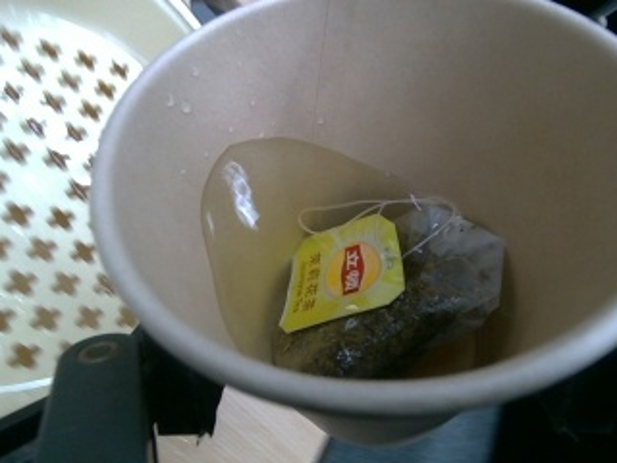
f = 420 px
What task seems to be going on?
Handling a cup with a used tea bag
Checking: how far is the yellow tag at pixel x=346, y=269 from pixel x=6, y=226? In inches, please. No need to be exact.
8
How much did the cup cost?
The photo can't show what the cup cost.
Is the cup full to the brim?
No, it isn't.
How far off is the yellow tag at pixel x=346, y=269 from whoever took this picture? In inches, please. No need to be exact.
5
